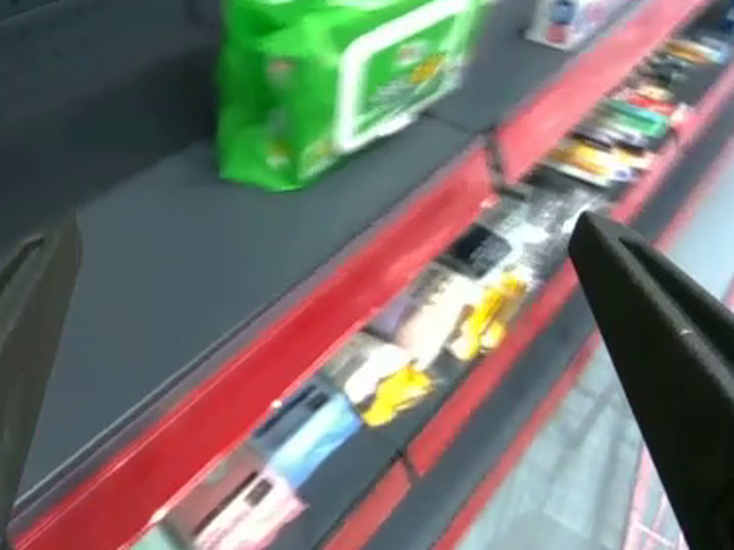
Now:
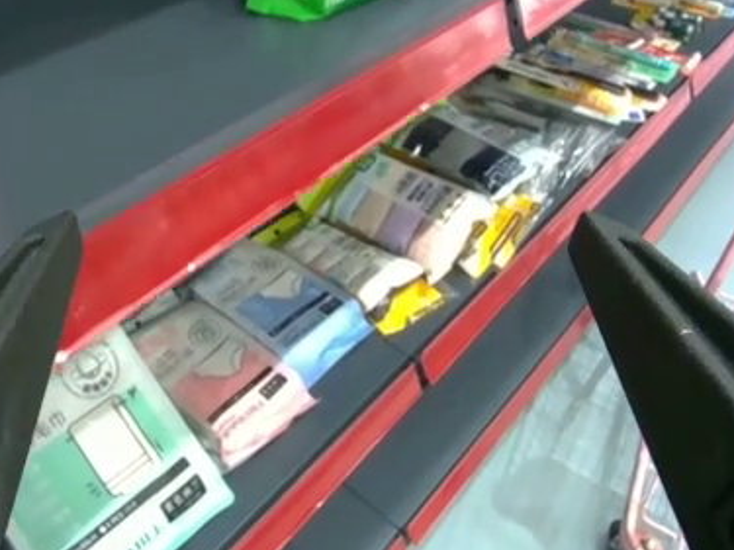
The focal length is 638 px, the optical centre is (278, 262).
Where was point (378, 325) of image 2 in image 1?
[366, 417]
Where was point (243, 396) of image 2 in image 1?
[228, 505]
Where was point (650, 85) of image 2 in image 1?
[637, 139]
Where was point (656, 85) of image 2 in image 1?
[643, 139]
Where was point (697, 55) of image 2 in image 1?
[683, 106]
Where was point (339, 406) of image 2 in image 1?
[326, 509]
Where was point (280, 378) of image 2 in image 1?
[266, 484]
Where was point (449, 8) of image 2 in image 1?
[428, 177]
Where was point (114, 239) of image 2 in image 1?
[81, 508]
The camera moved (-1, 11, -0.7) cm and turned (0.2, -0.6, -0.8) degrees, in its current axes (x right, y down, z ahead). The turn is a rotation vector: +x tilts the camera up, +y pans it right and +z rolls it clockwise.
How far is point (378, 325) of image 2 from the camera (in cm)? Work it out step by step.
Match in image 1: (366, 417)
Lens distortion: small
Without the rotation = (366, 417) rotated by (-0.2, 0.6, 0.8) degrees = (371, 421)
Disparity in y = 421 - 325 = 96 px
Pixels from centre = 421 - 262 = 159 px
Depth = (focal length × move down - pixels from centre × move ahead) / disparity = (638 × 11 - 159 × (-0.7)) / 96 = (7018 - (-111.3)) / 96 = 7129.3 / 96 = 74.3 cm
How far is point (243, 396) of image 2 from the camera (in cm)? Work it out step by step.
Match in image 1: (228, 505)
Lens distortion: small
Without the rotation = (228, 505) rotated by (-0.2, 0.6, 0.8) degrees = (231, 507)
Disparity in y = 507 - 396 = 111 px
Pixels from centre = 507 - 262 = 245 px
Depth = (focal length × move down - pixels from centre × move ahead) / disparity = (638 × 11 - 245 × (-0.7)) / 111 = (7018 - (-171.5)) / 111 = 7189.5 / 111 = 64.8 cm
